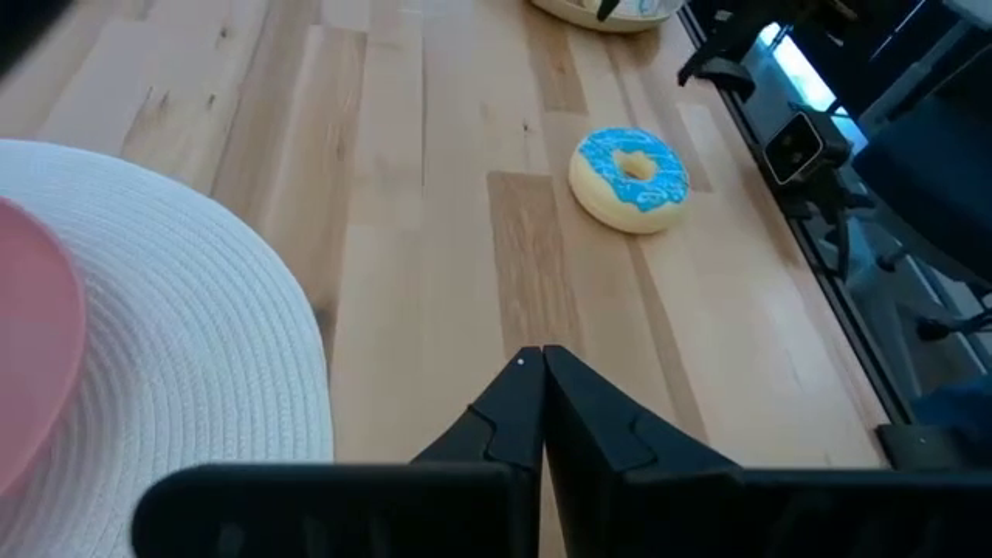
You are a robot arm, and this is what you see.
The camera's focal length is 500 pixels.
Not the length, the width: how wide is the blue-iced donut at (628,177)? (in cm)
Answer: 7.9 cm
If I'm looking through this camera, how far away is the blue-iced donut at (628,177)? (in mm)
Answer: 332 mm
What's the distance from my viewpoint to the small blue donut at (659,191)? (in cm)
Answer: 32.3 cm
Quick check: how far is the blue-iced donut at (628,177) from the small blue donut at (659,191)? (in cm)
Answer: 2.3 cm
